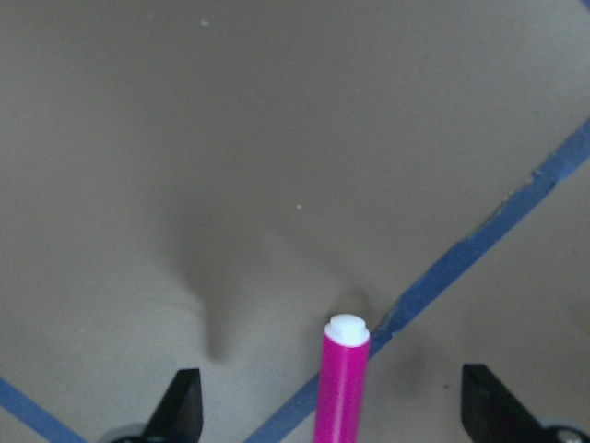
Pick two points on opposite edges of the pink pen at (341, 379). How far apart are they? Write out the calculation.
Physical size ~ 1.6 cm
Edge pixels: (319, 377), (364, 381)
Apparent size = sqrt((364 - 319)**2 + (381 - 377)**2) = 45 px
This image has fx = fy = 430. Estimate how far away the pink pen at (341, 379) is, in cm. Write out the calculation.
Depth = focal length * physical size / apparent size = 430 * 1.6 / 45 = 15.3 cm
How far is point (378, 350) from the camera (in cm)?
15.6
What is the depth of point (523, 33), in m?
0.133
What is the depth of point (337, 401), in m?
0.145
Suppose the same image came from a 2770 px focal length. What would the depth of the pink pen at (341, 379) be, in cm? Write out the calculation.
Depth = focal length * physical size / apparent size = 2770 * 1.6 / 45 = 98.5 cm
